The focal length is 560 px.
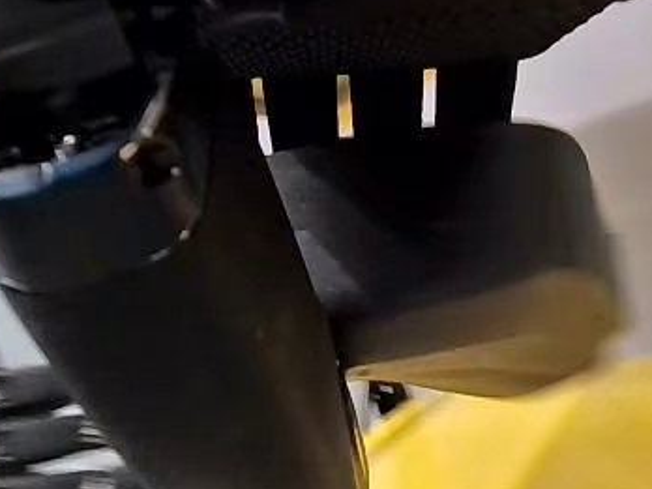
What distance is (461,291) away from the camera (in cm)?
8.1

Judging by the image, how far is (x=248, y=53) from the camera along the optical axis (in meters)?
0.06

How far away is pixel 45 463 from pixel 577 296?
199mm

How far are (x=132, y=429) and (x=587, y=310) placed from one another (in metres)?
0.07

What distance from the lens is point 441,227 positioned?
0.09 m

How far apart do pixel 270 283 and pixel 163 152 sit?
0.067 ft

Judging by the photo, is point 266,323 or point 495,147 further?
point 495,147

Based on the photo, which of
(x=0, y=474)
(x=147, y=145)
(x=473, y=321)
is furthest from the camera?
(x=0, y=474)

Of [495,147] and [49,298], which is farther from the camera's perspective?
[495,147]

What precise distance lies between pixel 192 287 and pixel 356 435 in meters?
0.05

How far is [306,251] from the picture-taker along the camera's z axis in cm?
8.9

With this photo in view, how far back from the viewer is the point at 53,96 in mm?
60

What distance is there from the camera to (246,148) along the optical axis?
0.07 metres

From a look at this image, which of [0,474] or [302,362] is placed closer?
[302,362]

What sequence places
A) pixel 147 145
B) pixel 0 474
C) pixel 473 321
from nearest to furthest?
pixel 147 145
pixel 473 321
pixel 0 474

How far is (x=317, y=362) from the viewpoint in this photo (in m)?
0.08

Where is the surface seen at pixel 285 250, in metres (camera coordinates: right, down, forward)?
(-0.005, 0.001, 0.072)

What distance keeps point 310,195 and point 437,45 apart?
38 millimetres

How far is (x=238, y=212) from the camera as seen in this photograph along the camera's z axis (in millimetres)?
64

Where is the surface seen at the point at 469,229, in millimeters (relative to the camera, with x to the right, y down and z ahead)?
(22, -2, 87)

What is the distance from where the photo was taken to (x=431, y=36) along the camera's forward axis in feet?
0.20

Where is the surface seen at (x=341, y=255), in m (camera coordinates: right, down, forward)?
(0.002, 0.002, 0.087)
